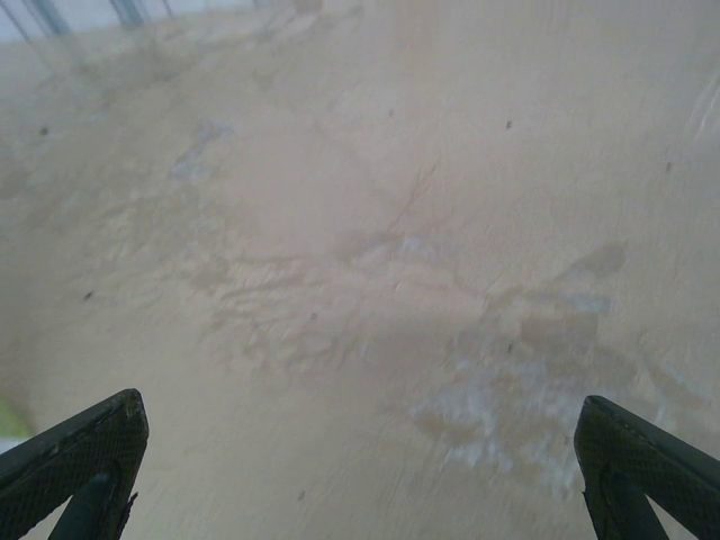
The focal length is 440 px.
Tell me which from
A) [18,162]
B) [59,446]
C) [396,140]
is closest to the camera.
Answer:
[59,446]

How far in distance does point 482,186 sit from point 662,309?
96 millimetres

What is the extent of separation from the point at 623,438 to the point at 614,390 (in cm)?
9.1

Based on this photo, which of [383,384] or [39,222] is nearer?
[383,384]

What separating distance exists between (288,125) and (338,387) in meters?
0.18

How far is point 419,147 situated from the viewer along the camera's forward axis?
250 millimetres

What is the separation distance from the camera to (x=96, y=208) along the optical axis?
26.8 centimetres

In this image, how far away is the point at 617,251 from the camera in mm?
189

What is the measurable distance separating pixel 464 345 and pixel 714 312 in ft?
0.31

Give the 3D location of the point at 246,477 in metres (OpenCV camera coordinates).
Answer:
(-0.040, 0.077, 0.160)

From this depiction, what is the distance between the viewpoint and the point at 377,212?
0.744ft

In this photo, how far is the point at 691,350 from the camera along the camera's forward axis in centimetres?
16.0

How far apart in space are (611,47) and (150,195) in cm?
29.9

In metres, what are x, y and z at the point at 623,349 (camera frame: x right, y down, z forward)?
(0.099, 0.031, 0.164)

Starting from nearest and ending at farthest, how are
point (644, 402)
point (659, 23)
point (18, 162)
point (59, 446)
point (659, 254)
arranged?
point (59, 446) < point (644, 402) < point (659, 254) < point (659, 23) < point (18, 162)

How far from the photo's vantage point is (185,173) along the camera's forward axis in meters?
0.27

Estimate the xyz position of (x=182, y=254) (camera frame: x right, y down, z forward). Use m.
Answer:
(-0.092, -0.007, 0.233)

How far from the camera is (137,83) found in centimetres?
35.4

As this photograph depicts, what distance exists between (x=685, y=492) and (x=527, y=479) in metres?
0.09

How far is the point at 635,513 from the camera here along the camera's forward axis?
0.261 ft

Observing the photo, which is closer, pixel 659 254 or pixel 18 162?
pixel 659 254

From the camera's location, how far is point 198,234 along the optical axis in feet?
0.79

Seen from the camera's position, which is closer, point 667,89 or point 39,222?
point 667,89
